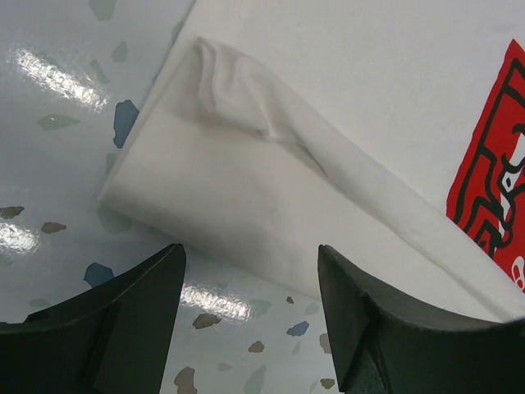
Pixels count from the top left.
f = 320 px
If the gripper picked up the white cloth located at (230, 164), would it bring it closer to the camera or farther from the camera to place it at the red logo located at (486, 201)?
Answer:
Farther
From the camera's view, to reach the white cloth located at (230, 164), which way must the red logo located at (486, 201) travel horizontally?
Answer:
Left
